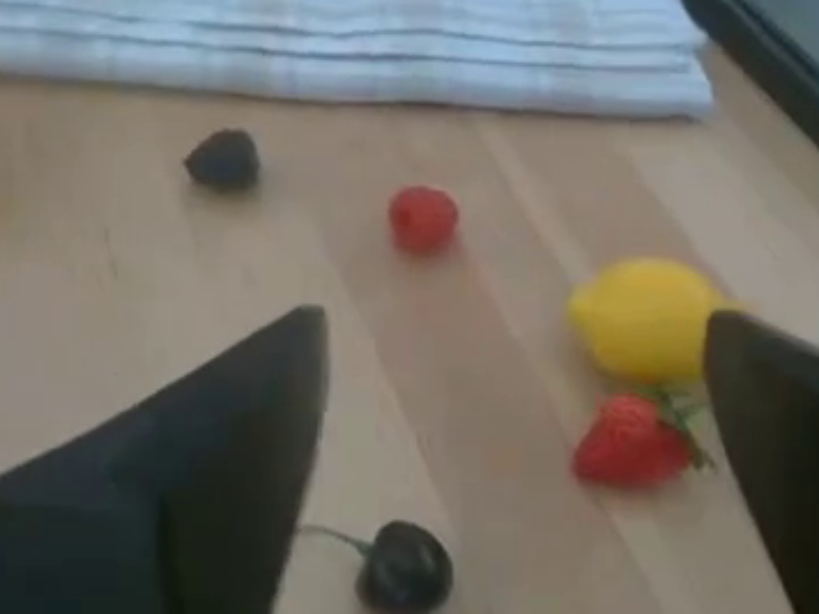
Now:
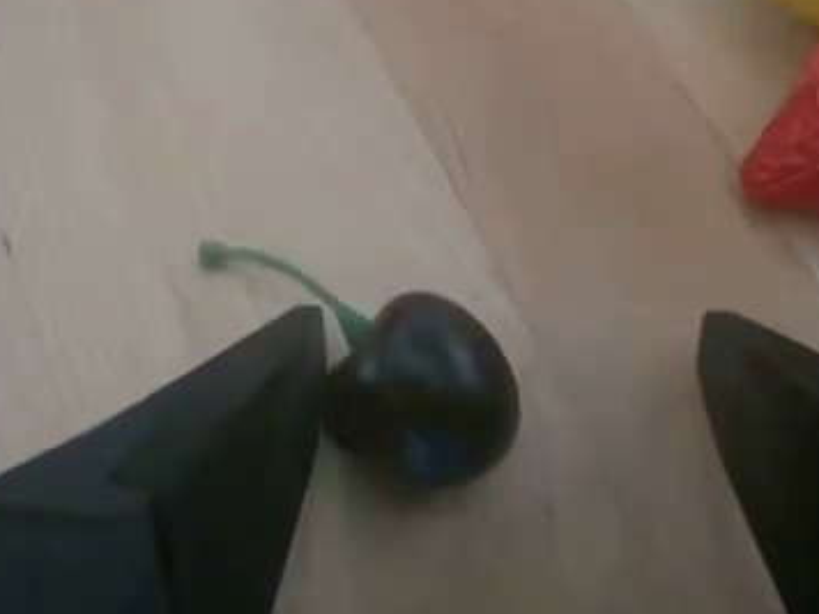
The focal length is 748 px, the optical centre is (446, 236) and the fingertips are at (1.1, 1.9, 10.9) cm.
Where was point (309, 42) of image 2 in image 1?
[349, 369]
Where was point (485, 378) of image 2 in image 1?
[437, 567]
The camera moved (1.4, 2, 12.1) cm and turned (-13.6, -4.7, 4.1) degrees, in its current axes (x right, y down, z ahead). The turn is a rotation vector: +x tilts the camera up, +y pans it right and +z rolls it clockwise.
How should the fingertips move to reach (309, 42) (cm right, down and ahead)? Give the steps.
In image 1: (349, 369)
Lens distortion: small
With the camera's turn undone = (349, 369) rotated by (13.6, 4.7, -4.1) degrees = (415, 194)
Shift in y = 194 − 42 = 152 px
Pixels from centre = 194 − 236 = -42 px
Depth = (focal length × move down − pixels from centre × move ahead) / shift = (748 × 2 − (-42) × 12.1) / 152 = (1496 − (-508.2)) / 152 = 2004.2 / 152 = 13.2 cm
Right of the camera = (x − centre x) × depth / focal length = (309 − 446) × 13.2 / 748 = -2.4 cm
Down from the camera = (y − centre y) × depth / focal length = (42 − 236) × 13.2 / 748 = -3.4 cm
From the fingertips = (right, down, depth) − fingertips = (-2.4, -3.4, 13.2) − (1.1, 1.9, 10.9) = (-3.5, -5.3, 2.3) cm
Would closing now pinch that exact spot? no
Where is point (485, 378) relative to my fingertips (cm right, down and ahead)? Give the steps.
In image 1: (437, 567)
Lens distortion: small, but the parallax is too slight for a reliable depth
Depth by eye ≈ 9.6 cm
Right of the camera = (x − centre x) × depth / focal length = (485 − 446) × 9.6 / 748 = 0.5 cm
Down from the camera = (y − centre y) × depth / focal length = (378 − 236) × 9.6 / 748 = 1.8 cm
From the fingertips = (right, down, depth) − fingertips = (0.5, 1.8, 9.6) − (1.1, 1.9, 10.9) = (-0.6, -0.1, -1.3) cm
Would closing now pinch that exact spot? yes
